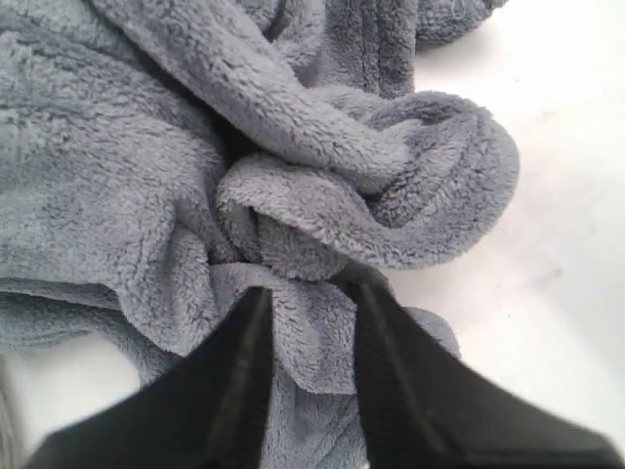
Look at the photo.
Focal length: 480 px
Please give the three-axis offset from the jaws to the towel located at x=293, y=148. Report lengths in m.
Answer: left: 0.007, up: 0.040, forward: 0.039
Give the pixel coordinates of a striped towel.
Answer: no striped towel in this image
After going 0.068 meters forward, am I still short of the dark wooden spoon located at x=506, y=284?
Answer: dark wooden spoon not visible
